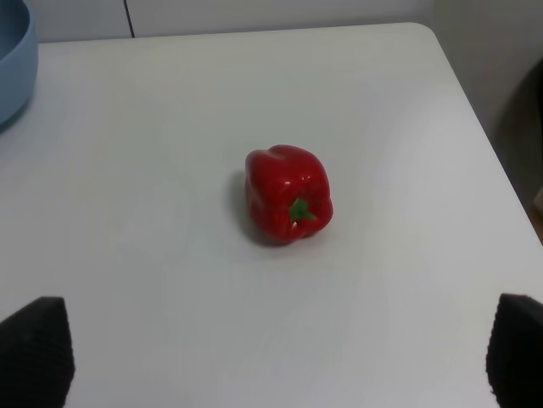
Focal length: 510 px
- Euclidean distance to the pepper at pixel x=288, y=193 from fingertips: 11.9 in
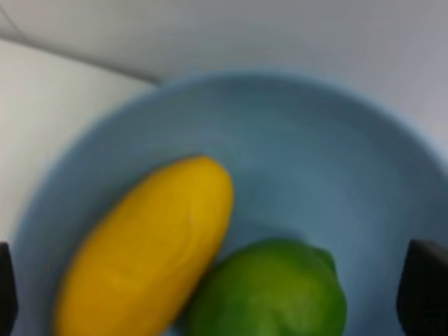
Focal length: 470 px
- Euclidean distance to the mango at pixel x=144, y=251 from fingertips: 3.5 in
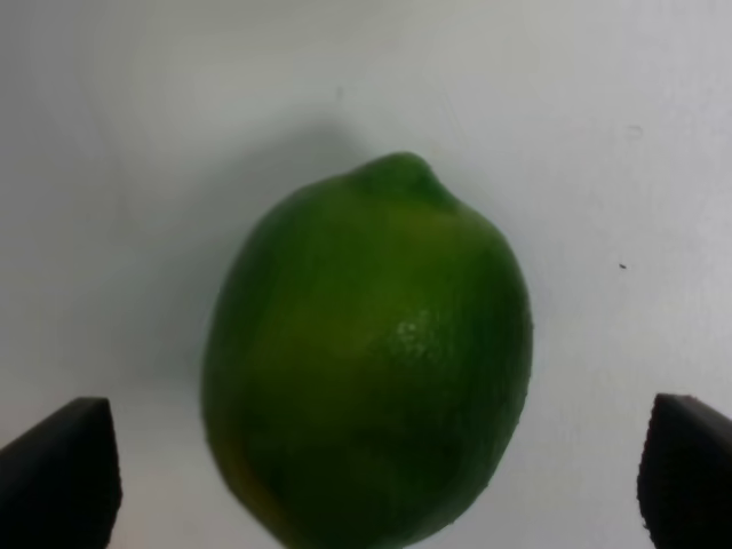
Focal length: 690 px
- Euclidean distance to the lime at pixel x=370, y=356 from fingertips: 0.7 in
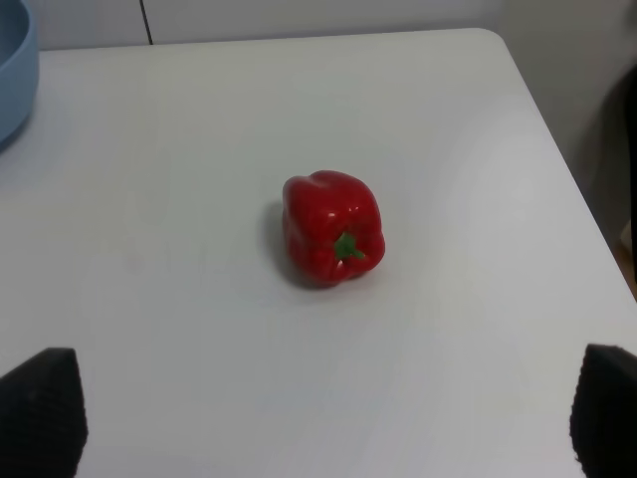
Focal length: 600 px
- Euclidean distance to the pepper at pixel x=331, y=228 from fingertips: 12.0 in
